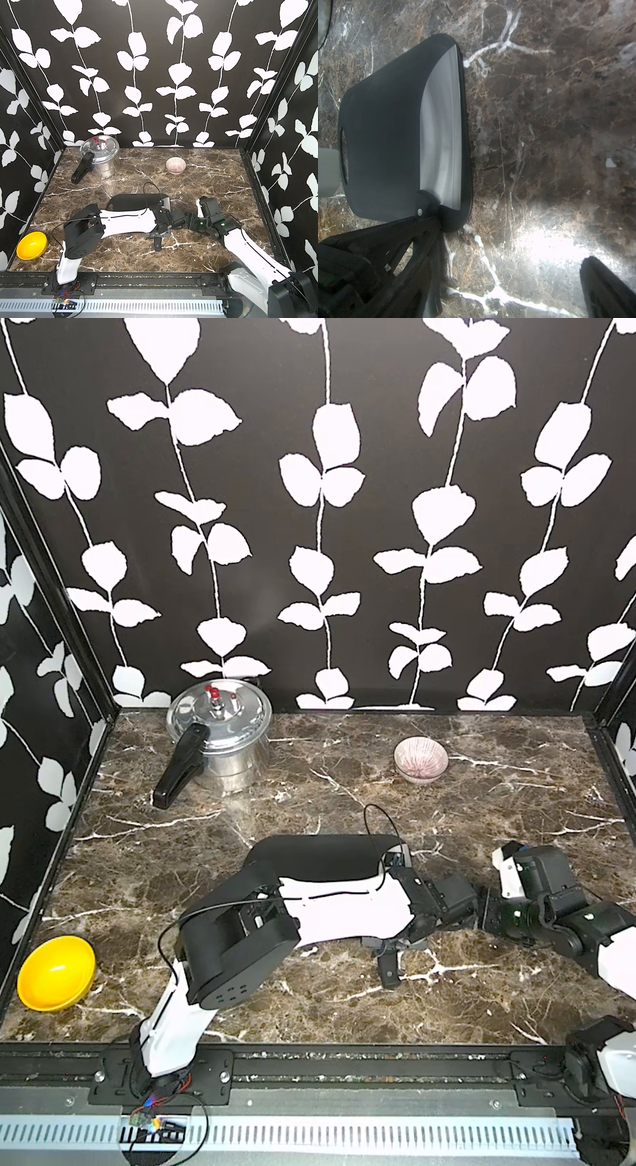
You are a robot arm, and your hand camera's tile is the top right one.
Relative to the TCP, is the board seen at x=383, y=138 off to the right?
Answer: Nope.
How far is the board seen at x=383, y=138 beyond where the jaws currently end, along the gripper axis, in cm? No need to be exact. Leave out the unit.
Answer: 15
